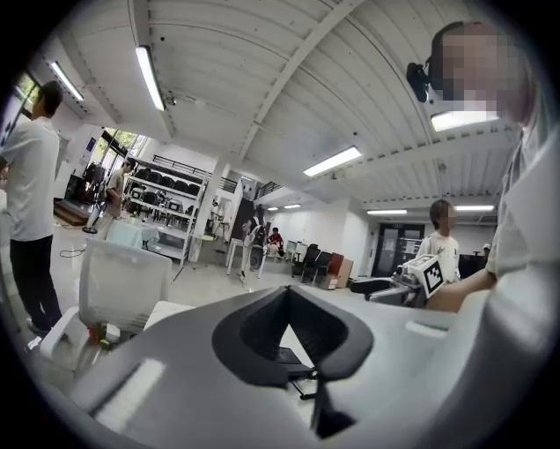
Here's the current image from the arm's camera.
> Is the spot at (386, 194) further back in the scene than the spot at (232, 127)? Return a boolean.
true
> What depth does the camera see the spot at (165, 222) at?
4.06 m
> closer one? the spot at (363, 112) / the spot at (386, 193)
the spot at (363, 112)
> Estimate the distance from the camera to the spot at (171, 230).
2.34 m
